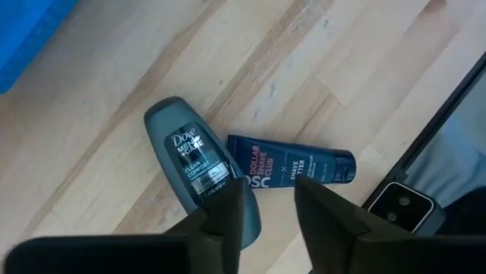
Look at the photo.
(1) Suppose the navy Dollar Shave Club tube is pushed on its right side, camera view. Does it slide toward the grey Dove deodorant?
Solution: yes
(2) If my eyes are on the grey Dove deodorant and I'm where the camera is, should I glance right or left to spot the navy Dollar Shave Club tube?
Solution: right
